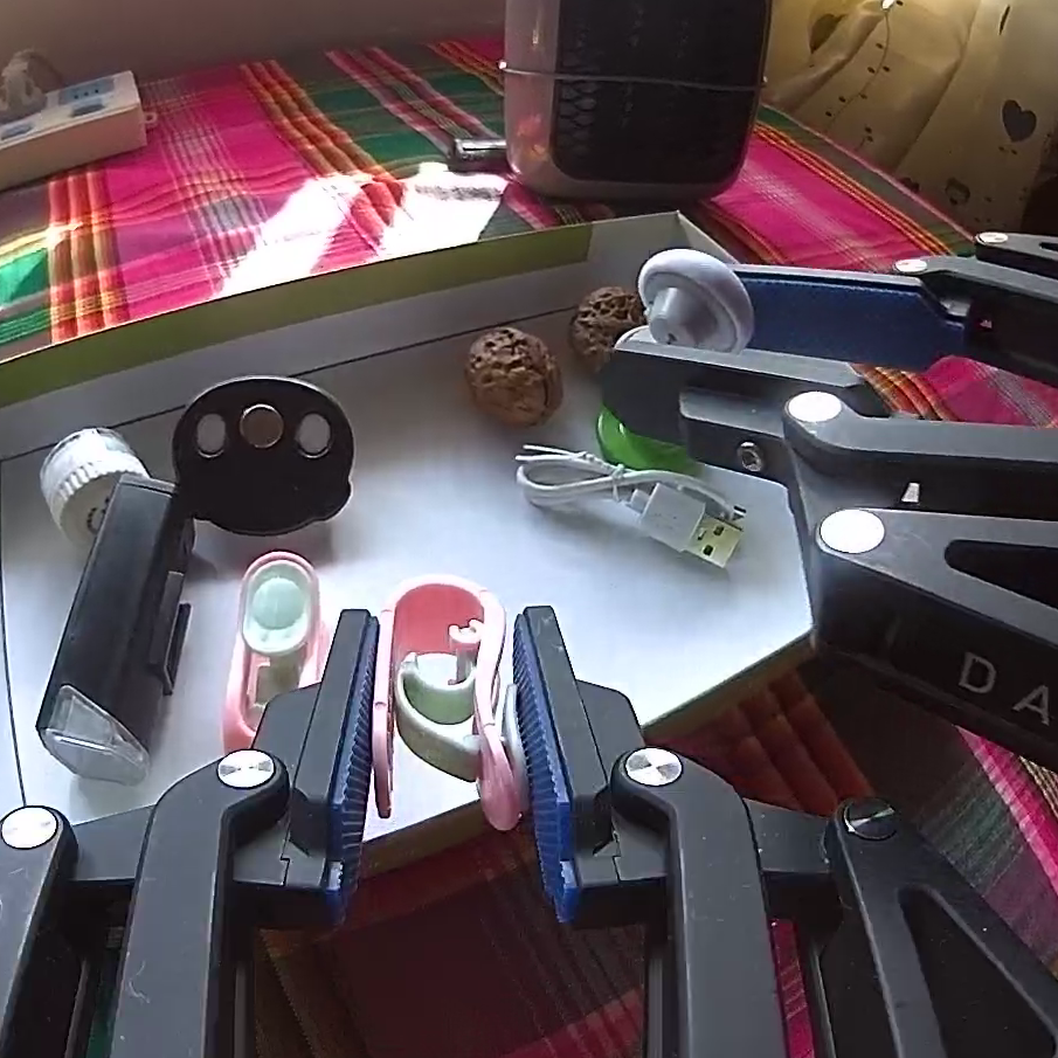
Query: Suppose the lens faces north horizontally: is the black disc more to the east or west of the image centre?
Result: West.
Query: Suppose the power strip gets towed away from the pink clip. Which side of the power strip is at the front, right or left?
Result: Left.
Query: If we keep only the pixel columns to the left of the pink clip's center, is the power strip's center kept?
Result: Yes.
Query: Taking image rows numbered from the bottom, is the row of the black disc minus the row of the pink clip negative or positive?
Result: Positive.
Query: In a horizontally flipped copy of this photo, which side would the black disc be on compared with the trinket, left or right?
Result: Right.
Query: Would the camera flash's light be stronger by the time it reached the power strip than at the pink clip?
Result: No.
